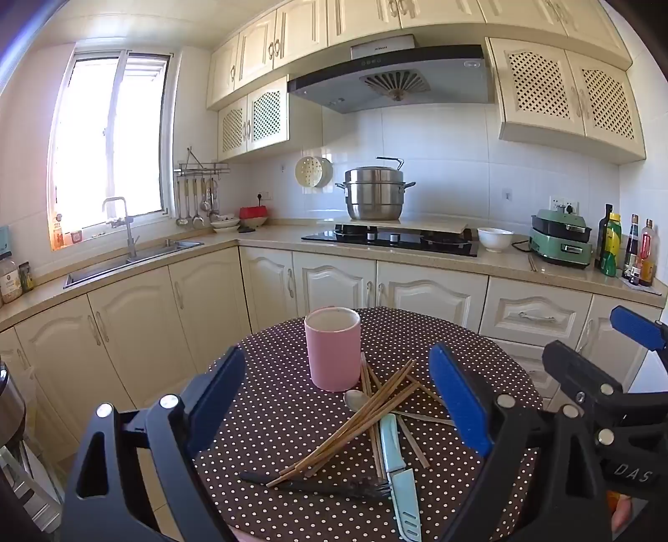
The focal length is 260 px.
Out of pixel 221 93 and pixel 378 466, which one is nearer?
pixel 378 466

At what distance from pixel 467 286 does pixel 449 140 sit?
0.83 metres

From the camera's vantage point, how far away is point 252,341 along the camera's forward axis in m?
0.50

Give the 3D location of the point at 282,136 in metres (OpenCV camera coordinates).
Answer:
(-0.306, -0.814, 1.285)

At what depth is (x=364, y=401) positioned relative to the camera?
0.32m

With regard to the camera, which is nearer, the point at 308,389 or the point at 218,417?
the point at 218,417

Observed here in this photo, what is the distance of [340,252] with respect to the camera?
99.2 centimetres

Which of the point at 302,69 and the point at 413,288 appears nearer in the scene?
the point at 413,288

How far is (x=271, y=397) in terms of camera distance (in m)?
0.35

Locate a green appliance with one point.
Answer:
[561, 242]

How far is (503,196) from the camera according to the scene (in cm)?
104.5

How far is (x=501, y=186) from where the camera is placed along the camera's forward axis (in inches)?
40.72

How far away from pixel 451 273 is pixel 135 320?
1277 millimetres

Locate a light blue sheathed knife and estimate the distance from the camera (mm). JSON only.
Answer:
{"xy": [398, 471], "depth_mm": 220}

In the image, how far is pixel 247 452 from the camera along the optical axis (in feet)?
0.82

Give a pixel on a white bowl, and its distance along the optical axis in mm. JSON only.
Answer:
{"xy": [494, 238], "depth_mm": 816}

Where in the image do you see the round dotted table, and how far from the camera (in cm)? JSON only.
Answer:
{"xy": [275, 417], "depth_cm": 31.2}

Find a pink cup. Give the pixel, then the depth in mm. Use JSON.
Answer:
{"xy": [332, 348], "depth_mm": 342}

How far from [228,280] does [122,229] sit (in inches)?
30.17

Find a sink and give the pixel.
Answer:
(141, 256)

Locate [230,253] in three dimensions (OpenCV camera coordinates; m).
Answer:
(-0.570, -0.135, 1.295)

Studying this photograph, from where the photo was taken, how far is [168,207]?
1.46 metres

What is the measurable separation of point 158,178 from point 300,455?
1.88m
